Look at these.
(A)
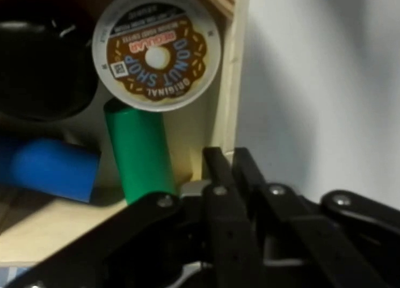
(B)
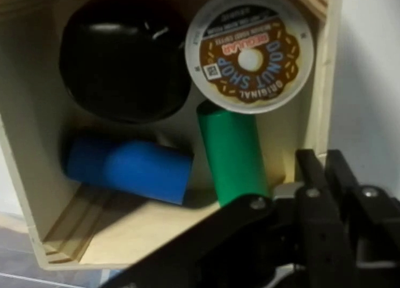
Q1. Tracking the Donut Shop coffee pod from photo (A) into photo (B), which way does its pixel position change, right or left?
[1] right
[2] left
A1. [1] right

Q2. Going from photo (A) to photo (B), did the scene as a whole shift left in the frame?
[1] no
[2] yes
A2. [1] no

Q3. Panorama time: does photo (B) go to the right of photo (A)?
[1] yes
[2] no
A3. [2] no

